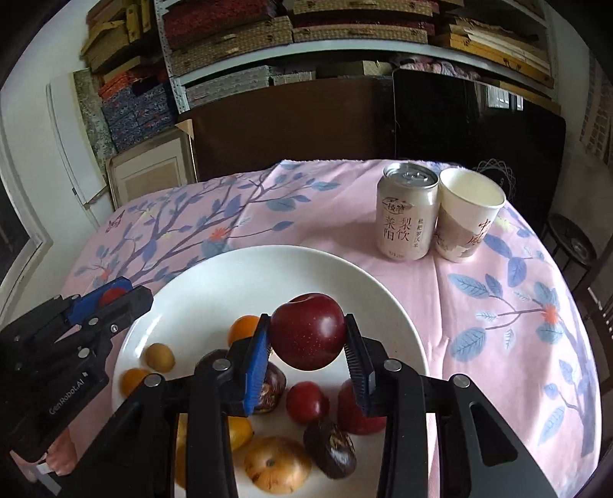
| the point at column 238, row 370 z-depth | 2.9 in |
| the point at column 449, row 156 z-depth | 29.3 in |
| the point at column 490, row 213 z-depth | 6.4 in |
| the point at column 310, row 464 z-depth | 3.9 in |
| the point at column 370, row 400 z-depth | 2.5 in |
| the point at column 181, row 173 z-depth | 36.3 in |
